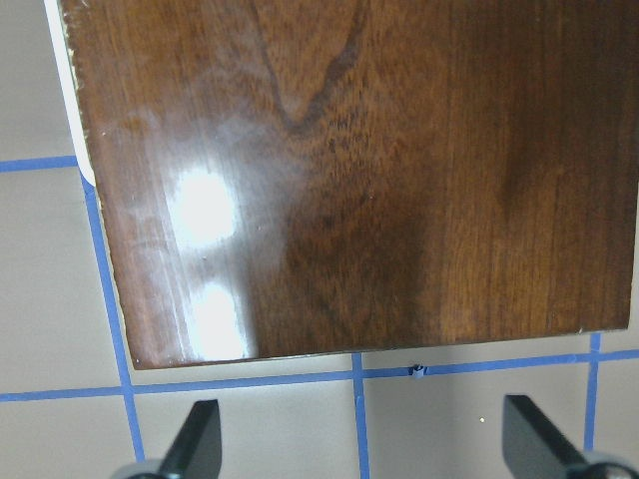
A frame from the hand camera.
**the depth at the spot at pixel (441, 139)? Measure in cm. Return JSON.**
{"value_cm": 21.4}

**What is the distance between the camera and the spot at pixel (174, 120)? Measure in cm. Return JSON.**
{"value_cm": 21.5}

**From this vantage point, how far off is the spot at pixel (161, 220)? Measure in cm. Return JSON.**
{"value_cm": 22.6}

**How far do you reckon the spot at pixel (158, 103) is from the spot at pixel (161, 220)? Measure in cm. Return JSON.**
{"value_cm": 5.5}

